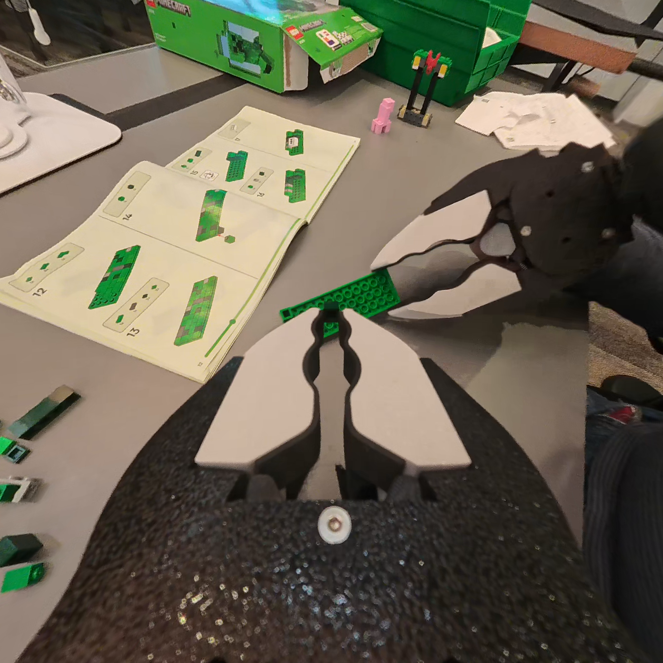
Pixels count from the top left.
Hey, which is nearer the camera, the spot at pixel (76, 347) or the spot at pixel (284, 343)?
=> spot at pixel (284, 343)
Hey, which is nearer the camera, the spot at pixel (117, 569) or the spot at pixel (638, 613)?
=> spot at pixel (117, 569)
Hey, which is nearer the camera, the spot at pixel (446, 61) or the spot at pixel (398, 43)?
=> spot at pixel (446, 61)
